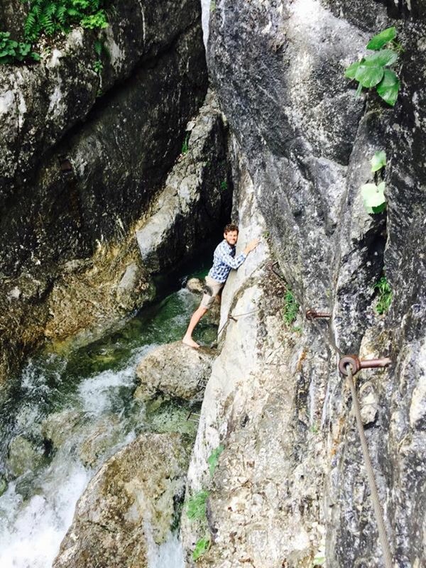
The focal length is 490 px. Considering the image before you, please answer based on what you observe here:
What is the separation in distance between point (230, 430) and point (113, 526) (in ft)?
6.85

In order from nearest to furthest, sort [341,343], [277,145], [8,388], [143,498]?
[341,343]
[277,145]
[143,498]
[8,388]

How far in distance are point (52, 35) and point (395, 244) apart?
26.7ft

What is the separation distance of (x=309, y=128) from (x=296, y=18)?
1053mm

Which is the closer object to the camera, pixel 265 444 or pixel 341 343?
pixel 341 343

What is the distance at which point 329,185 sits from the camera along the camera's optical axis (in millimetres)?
4879

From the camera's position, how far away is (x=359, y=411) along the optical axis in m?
3.63

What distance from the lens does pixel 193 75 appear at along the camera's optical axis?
40.1 ft

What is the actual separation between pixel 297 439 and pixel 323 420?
0.57 meters

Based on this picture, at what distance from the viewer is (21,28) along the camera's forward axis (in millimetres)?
8914

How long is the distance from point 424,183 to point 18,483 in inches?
287

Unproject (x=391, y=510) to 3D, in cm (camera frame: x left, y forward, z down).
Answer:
(-120, 332, 152)

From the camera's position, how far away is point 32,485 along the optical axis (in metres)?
7.62

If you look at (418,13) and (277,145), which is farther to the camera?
(277,145)

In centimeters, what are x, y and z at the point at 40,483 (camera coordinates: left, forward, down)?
(268, 764, 310)

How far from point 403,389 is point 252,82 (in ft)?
12.5

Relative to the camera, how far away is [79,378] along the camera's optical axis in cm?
912

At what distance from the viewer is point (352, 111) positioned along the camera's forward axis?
14.6 feet

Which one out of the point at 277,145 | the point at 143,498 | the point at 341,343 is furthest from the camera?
the point at 143,498

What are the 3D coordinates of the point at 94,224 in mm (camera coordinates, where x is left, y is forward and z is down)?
(2574, 10664, -1283)

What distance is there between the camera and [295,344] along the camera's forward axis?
20.0 ft

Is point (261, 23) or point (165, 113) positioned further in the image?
point (165, 113)

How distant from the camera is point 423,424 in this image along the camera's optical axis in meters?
3.08
